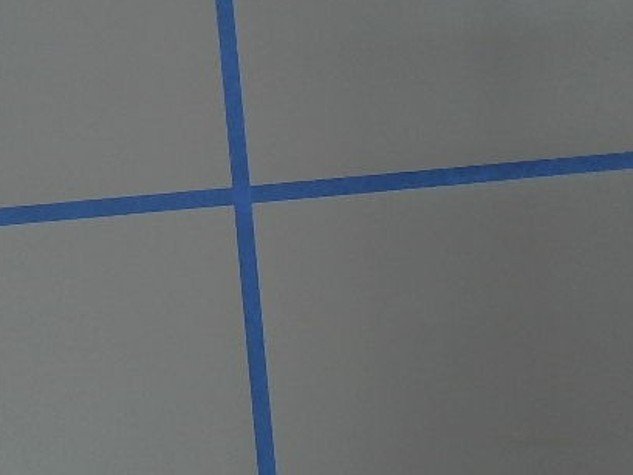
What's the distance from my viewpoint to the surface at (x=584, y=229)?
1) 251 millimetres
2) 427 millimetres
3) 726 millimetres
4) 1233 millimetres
2) 427 millimetres
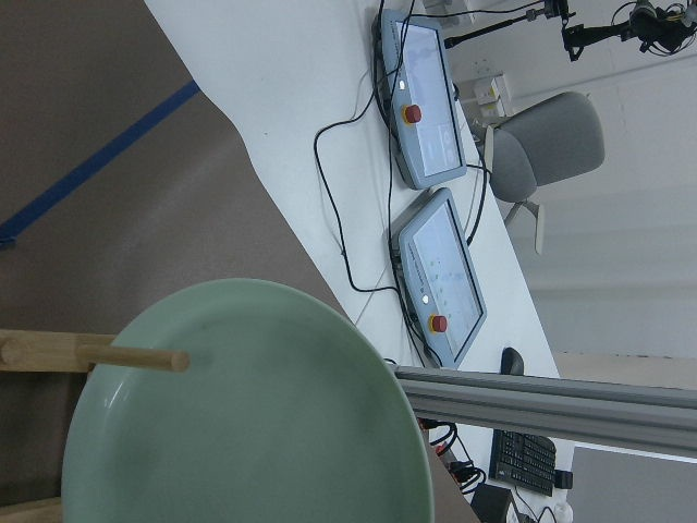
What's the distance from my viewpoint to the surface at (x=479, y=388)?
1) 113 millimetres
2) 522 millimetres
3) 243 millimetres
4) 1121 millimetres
2) 522 millimetres
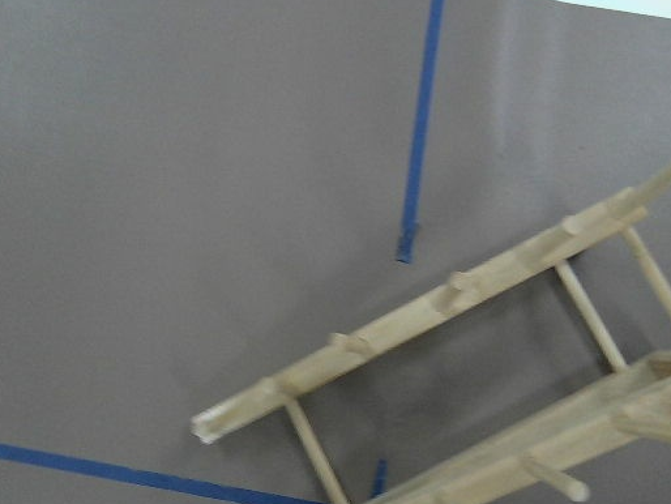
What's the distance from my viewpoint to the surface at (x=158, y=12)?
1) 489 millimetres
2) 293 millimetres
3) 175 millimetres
1) 489 millimetres
